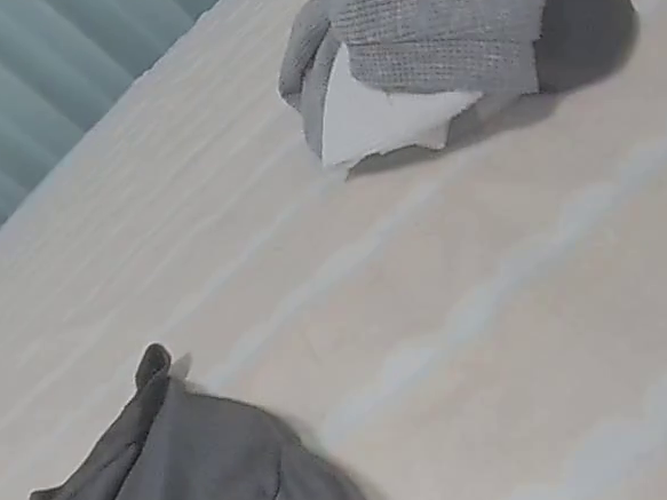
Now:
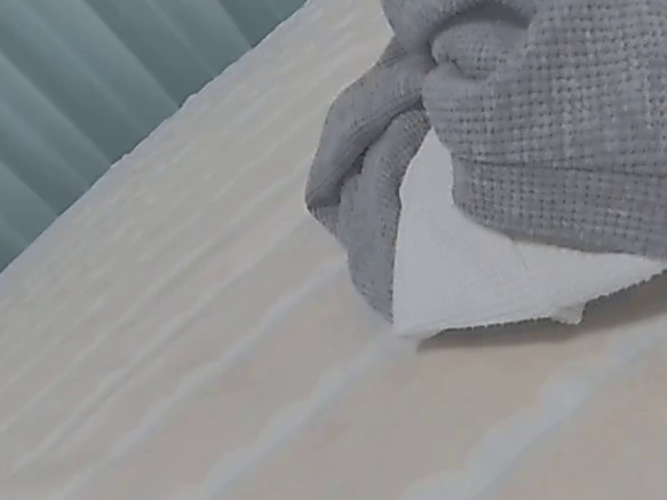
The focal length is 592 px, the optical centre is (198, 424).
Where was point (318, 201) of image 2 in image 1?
[288, 90]
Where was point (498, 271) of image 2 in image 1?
[379, 115]
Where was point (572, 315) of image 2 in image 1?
[434, 141]
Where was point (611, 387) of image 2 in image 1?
[454, 182]
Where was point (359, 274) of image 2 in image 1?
[309, 134]
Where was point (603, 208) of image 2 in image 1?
[428, 64]
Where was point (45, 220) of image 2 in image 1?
[74, 134]
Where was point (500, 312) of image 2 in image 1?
[382, 142]
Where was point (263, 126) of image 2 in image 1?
[261, 36]
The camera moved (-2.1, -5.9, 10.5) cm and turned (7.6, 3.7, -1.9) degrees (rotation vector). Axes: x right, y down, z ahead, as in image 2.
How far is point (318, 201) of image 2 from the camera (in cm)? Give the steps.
In image 1: (288, 90)
Lens distortion: too large to triangulate
Estimated depth ≈ 29.5 cm
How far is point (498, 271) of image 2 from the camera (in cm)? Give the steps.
In image 1: (379, 115)
Lens distortion: too large to triangulate
Estimated depth ≈ 16.6 cm
